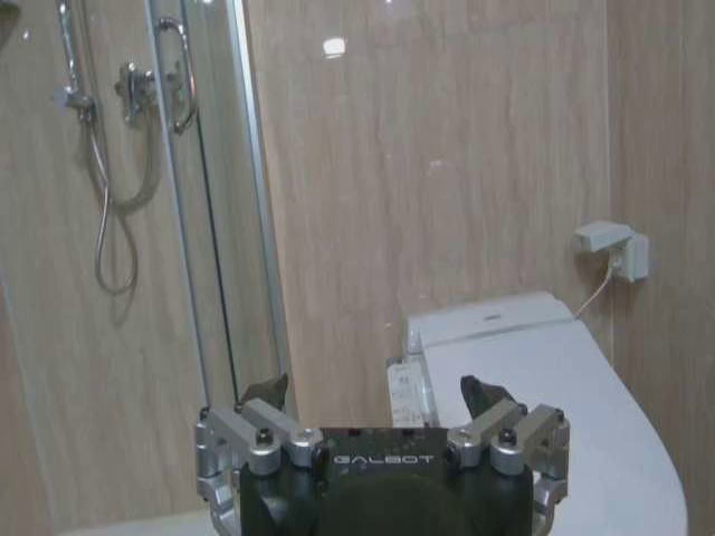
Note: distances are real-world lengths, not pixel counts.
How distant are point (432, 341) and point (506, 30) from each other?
30.45 inches

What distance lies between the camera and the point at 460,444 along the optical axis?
0.148 metres

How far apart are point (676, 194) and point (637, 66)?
0.964ft

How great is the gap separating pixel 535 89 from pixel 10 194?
1658 mm

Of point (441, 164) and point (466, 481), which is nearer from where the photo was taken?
point (466, 481)

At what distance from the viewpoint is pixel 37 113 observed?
1094 mm

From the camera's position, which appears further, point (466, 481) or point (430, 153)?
point (430, 153)

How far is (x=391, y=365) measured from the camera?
1057 mm

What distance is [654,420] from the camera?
1041 millimetres

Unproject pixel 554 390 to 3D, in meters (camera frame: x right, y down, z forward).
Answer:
(0.392, 0.176, 0.732)

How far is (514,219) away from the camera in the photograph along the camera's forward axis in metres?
1.132

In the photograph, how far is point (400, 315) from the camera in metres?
1.167

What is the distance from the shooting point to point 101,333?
118.0 centimetres

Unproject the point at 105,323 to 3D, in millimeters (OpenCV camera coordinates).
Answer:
(-839, 119, 1176)

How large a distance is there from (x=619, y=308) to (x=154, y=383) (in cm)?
151.5

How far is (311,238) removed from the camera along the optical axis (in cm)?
116.1

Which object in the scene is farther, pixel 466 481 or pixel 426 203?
pixel 426 203

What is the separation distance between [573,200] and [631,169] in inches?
6.20

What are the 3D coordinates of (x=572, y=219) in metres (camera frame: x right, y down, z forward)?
(0.663, -0.131, 1.131)

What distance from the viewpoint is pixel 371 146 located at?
112.8 centimetres

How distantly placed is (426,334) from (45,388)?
1.261 meters
